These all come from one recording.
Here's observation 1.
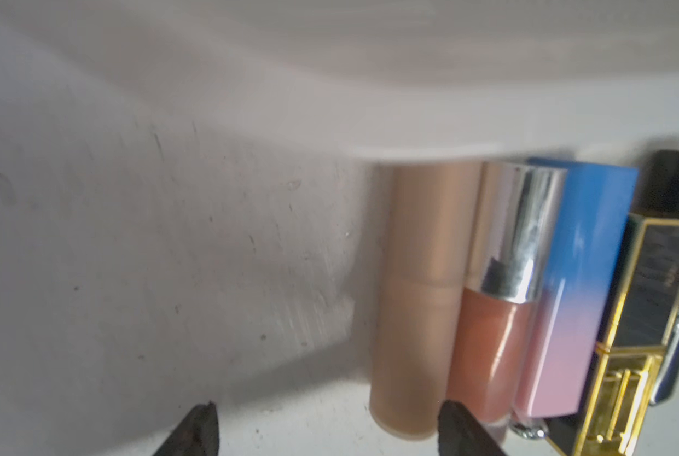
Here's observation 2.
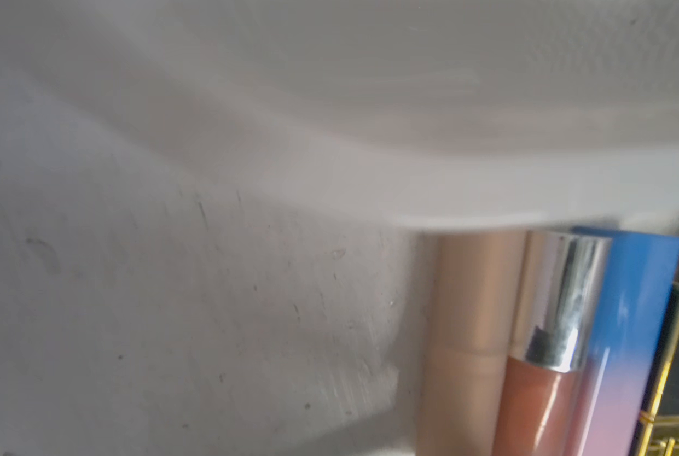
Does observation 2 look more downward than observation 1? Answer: no
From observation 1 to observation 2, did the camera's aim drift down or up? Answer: up
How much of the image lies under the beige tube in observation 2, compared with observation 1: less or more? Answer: less
